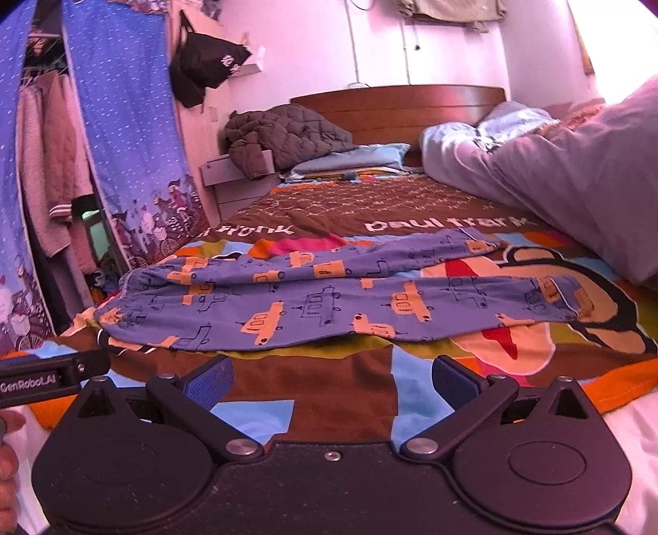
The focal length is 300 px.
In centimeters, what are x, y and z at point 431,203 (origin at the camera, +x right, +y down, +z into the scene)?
(29.2, -23.6, 86.2)

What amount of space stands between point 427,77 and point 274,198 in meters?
1.50

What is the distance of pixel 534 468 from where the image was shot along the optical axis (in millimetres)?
42

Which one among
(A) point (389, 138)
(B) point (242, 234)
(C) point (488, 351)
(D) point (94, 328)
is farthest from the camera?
(A) point (389, 138)

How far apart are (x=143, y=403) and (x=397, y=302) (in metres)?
0.34

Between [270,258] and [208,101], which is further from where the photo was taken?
[208,101]

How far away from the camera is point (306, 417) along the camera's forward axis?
0.20 meters

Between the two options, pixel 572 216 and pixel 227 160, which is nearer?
pixel 572 216

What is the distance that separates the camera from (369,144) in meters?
1.86

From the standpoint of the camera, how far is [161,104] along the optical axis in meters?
1.08

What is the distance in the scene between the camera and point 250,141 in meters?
1.51

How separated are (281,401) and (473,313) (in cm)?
24.1

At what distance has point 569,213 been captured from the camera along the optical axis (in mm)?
454

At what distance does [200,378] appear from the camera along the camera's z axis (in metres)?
0.10

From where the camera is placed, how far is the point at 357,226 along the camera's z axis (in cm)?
72.8

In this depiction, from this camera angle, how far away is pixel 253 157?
147.9 cm

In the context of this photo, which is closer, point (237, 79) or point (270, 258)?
point (270, 258)

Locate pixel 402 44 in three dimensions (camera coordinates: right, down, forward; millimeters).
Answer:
(483, -1673, 1633)

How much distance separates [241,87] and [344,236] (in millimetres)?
1975

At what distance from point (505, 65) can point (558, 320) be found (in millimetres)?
2301

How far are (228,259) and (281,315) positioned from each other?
0.858 ft

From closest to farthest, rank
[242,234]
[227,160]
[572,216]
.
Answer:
1. [572,216]
2. [242,234]
3. [227,160]

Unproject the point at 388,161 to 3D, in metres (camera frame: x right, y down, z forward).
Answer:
(0.300, -0.670, 1.582)
